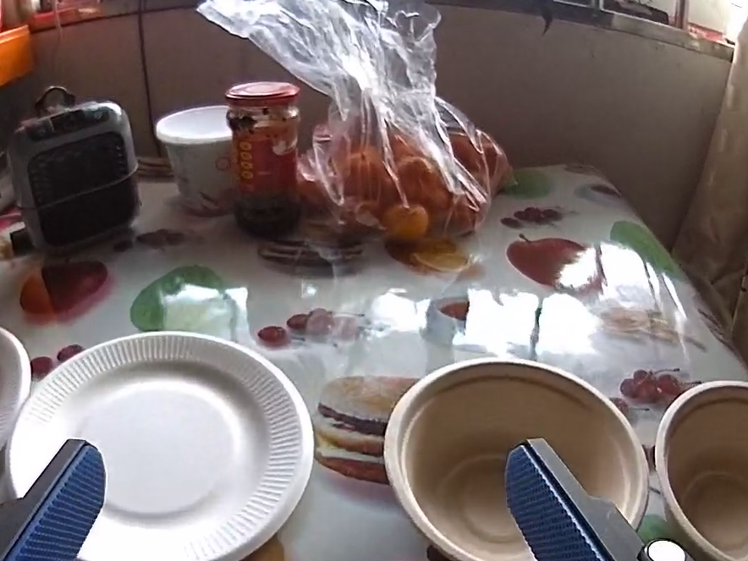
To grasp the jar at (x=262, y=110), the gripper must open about 5cm.
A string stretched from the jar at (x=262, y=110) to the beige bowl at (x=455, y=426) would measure 30cm.
